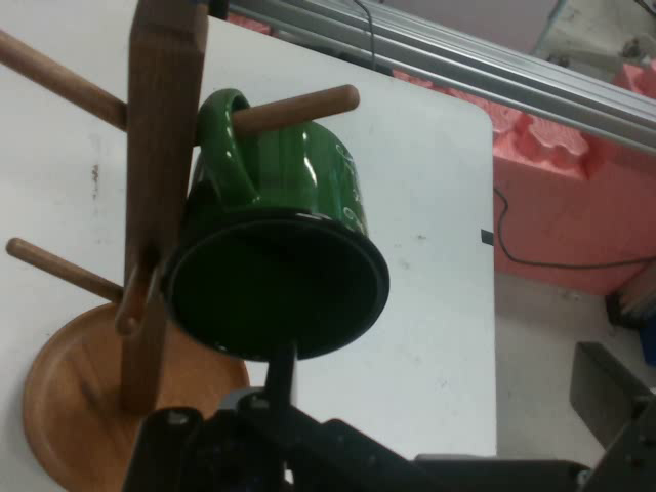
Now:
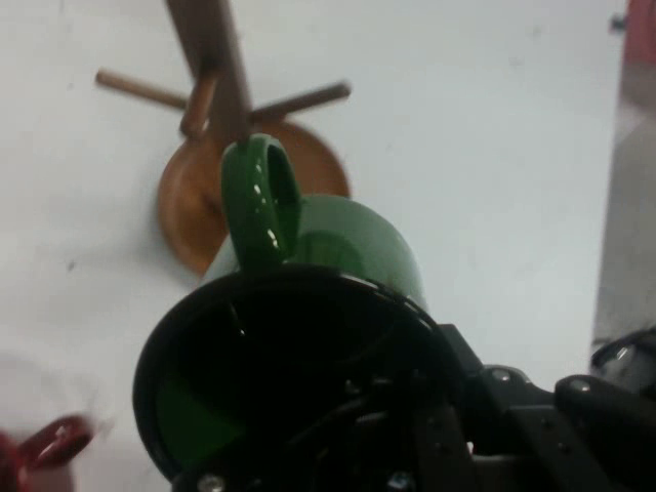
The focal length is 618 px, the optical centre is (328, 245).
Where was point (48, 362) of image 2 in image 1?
out of view
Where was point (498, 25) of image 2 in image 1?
[387, 229]
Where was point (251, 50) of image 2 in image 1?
hidden
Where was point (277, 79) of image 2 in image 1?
hidden
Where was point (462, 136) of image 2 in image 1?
hidden
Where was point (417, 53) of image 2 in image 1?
hidden
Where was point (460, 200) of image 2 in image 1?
[361, 396]
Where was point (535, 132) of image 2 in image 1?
[426, 331]
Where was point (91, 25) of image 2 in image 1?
out of view
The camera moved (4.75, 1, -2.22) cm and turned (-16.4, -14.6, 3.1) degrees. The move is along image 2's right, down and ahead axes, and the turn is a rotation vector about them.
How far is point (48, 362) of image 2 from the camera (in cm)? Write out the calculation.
Same point in image 1: out of view, so can't triangulate
Depth by eye ≈ 46.0 cm
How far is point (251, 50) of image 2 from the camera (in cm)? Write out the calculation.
Same point in image 1: hidden, so can't triangulate
Depth by eye ≈ 55.1 cm
